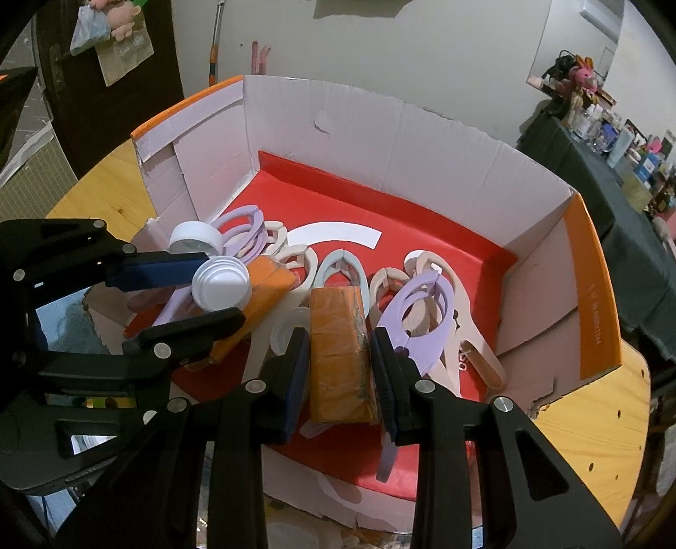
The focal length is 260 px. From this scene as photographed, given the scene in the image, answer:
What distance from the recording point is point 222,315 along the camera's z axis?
0.356 feet

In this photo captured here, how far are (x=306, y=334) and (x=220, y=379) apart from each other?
0.074 m

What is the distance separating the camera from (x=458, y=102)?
75.9 centimetres

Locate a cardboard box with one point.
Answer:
[404,137]

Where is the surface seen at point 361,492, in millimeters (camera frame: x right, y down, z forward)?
(13, 123, 111)

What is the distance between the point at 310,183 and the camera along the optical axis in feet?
0.752

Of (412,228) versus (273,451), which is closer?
(273,451)

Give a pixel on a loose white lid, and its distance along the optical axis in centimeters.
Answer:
[194,235], 13.3 centimeters

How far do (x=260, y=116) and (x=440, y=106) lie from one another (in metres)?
0.913

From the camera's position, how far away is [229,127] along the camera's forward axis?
0.185 metres

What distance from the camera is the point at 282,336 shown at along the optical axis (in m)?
0.142

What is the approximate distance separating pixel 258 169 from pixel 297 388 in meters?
0.221

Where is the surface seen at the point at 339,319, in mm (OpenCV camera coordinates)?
(1, 22, 128)

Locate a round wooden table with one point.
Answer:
[597,415]

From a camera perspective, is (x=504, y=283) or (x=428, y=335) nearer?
(x=428, y=335)

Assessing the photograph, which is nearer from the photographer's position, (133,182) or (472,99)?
(133,182)

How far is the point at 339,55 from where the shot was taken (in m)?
0.771

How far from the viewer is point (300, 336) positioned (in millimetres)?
110

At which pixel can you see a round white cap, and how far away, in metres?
(221,287), 0.128 metres

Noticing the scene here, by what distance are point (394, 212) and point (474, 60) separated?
893 mm

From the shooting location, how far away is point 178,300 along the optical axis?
0.424 ft
